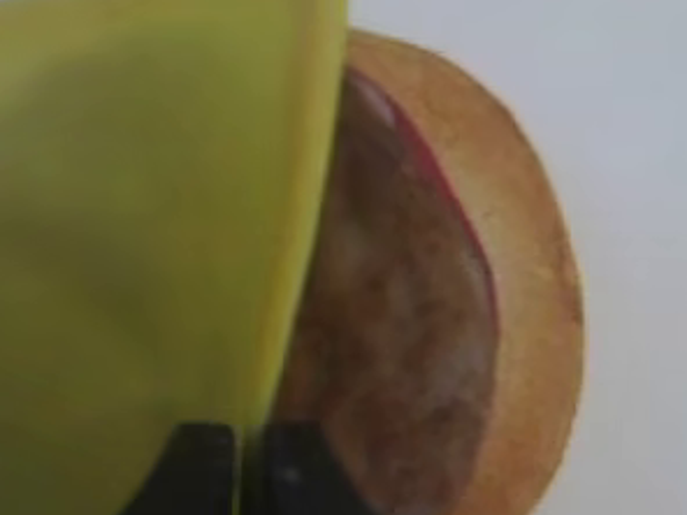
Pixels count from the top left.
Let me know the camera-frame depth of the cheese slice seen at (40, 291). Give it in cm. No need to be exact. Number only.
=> 15
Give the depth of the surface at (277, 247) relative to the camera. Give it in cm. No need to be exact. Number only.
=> 14
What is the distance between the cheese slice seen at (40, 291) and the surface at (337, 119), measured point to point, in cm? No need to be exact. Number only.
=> 4
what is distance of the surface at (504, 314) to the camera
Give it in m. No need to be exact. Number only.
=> 0.16
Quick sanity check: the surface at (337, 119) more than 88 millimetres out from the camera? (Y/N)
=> Y
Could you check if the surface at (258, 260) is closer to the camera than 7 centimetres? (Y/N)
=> N
